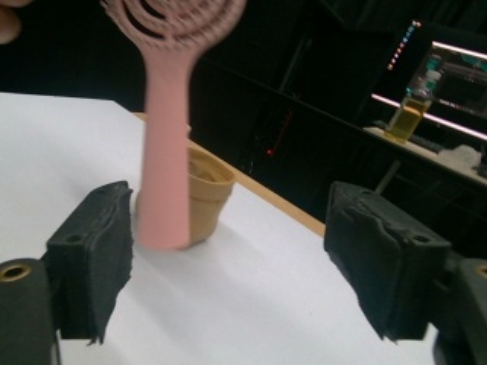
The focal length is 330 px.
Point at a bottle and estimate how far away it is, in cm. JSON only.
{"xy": [417, 101], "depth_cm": 110.4}
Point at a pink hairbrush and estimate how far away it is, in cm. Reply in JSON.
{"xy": [172, 28], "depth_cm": 17.5}
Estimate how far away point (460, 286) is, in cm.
5.9
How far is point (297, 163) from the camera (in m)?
1.790
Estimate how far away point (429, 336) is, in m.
0.323
